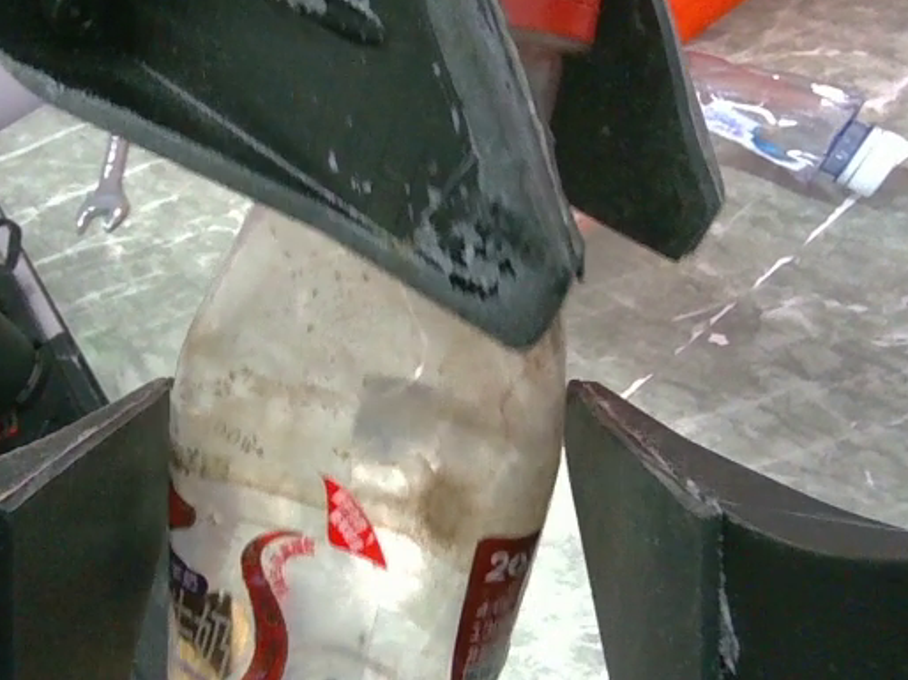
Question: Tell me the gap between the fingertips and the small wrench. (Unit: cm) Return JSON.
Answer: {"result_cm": 42.9}

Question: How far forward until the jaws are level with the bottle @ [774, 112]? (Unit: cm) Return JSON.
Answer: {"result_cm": 24.3}

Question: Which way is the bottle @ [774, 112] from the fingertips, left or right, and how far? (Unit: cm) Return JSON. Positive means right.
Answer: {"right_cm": 19.2}

